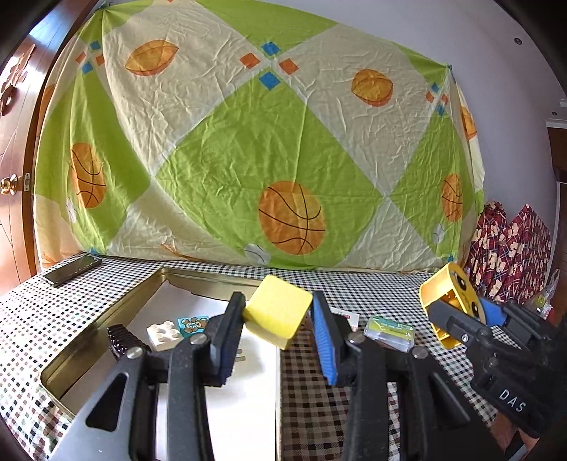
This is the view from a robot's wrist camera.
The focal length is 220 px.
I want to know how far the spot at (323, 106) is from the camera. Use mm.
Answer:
about 409 mm
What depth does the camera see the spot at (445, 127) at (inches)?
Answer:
about 18.4 in
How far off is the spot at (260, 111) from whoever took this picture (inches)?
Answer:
about 15.4 in
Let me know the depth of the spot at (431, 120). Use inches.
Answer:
about 17.9 in
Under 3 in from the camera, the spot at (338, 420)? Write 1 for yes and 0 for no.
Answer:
0
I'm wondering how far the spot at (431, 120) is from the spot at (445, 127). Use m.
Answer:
about 0.078 m
